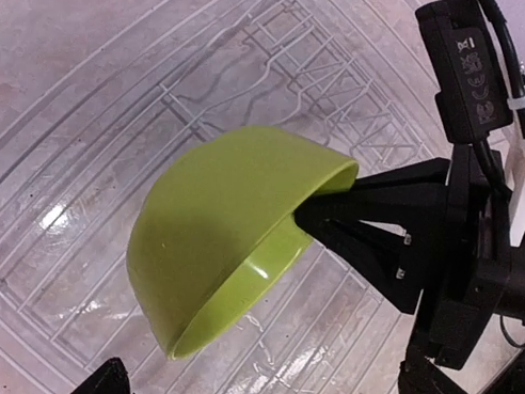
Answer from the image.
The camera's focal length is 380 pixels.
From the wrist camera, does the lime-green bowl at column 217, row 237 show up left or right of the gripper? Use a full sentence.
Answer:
From the hand's current position, the lime-green bowl is to the left.
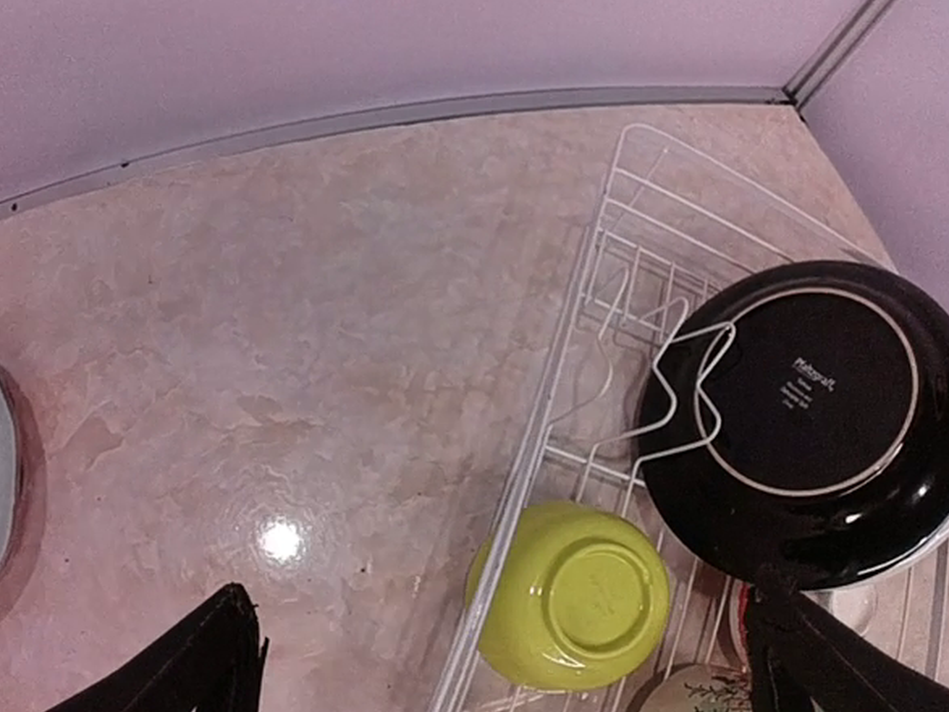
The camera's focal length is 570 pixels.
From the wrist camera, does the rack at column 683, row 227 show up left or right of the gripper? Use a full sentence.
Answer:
From the hand's current position, the rack is to the right.
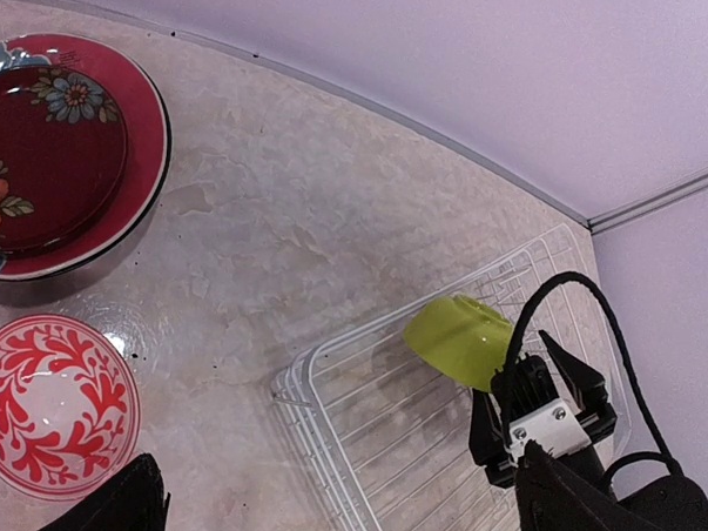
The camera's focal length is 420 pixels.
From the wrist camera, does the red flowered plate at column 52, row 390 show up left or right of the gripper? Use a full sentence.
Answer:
From the hand's current position, the red flowered plate at column 52, row 390 is to the left.
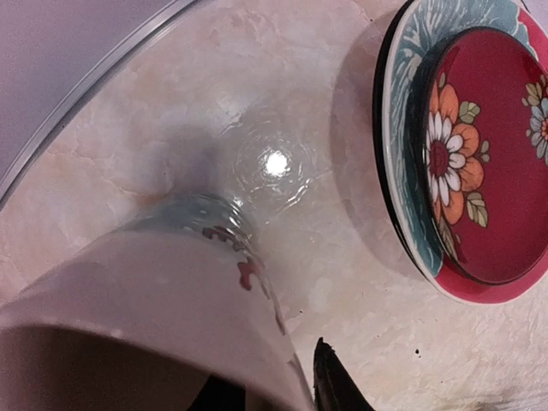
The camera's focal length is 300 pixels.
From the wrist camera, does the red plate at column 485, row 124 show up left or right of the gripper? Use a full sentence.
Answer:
From the hand's current position, the red plate is to the right.
